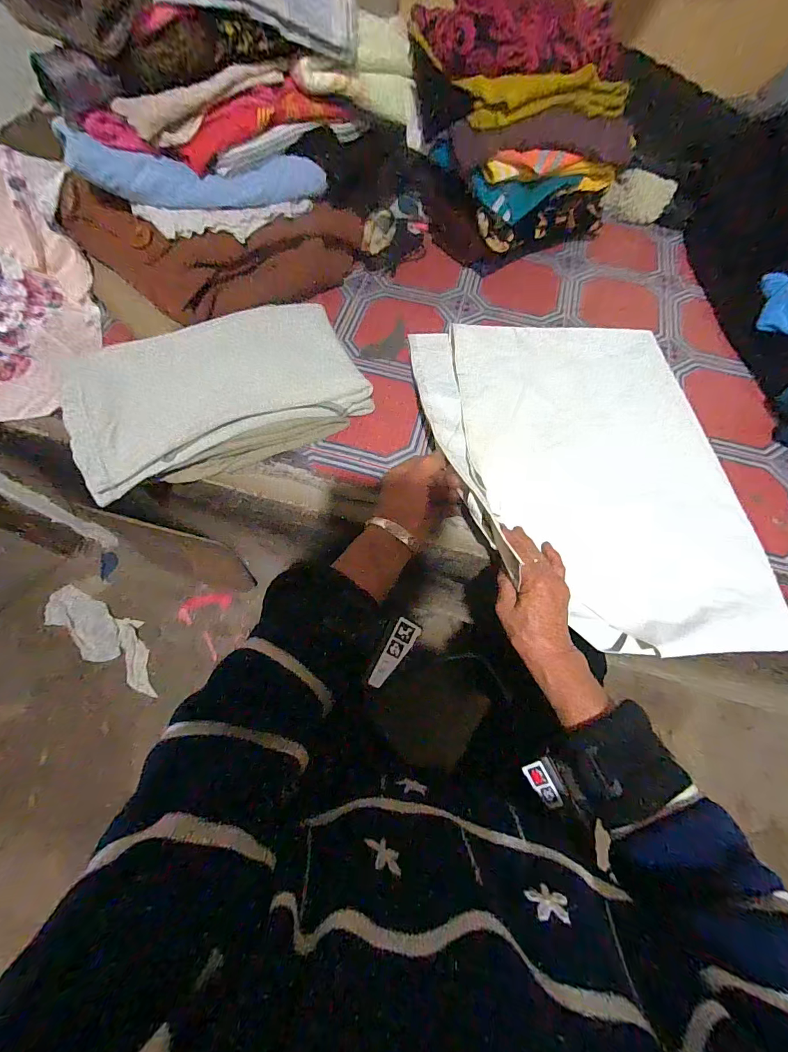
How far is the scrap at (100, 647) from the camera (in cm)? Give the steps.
Opposite edges: (44, 623), (155, 691)
Physical size: about 30.8 cm
Size in pixels = sqrt((155 - 44)^2 + (691 - 623)^2) = 130 px
Focal length: about 400 px
Distance from the camera = focal length * physical size / size in pixels = 400 * 30.8 / 130 = 94.8 cm
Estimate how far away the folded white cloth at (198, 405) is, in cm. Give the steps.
Opposite edges: (70, 450), (358, 367)
Physical size: about 36.4 cm
Size in pixels = sqrt((358 - 70)^2 + (450 - 367)^2) = 300 px
Distance from the camera = focal length * physical size / size in pixels = 400 * 36.4 / 300 = 48.5 cm
